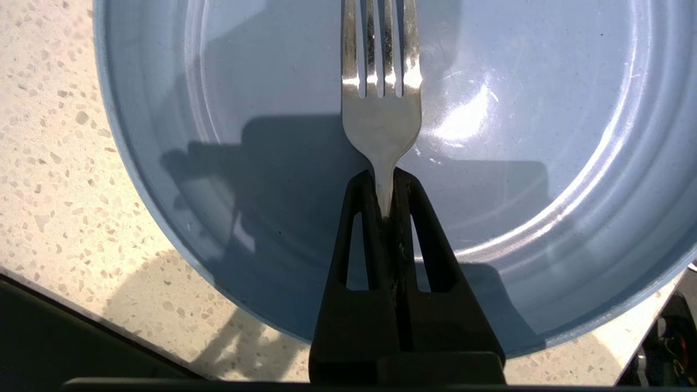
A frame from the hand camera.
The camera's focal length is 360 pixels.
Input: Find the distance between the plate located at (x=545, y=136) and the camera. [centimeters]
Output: 12.7 cm
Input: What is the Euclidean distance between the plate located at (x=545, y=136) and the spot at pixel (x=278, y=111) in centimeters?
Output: 9.8 cm
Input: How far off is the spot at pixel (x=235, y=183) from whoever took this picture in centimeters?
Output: 13.0 cm
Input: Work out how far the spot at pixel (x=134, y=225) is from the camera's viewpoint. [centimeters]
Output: 14.2 cm
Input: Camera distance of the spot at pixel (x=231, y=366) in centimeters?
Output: 14.5 cm
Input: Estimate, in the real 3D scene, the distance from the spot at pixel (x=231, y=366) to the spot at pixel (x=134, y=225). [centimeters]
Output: 7.0 cm
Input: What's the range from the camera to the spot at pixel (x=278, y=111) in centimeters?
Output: 13.1 cm
